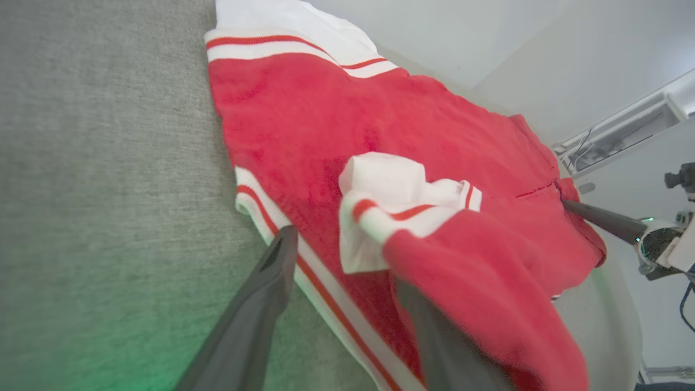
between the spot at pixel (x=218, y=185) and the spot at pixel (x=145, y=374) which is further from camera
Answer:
The spot at pixel (x=218, y=185).
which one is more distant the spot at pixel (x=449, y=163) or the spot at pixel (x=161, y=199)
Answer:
The spot at pixel (x=449, y=163).
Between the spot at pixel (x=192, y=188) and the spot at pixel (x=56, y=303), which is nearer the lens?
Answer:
The spot at pixel (x=56, y=303).
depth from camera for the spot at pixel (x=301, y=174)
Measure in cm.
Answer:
About 13 cm.
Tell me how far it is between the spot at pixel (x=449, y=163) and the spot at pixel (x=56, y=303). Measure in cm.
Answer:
About 24 cm.
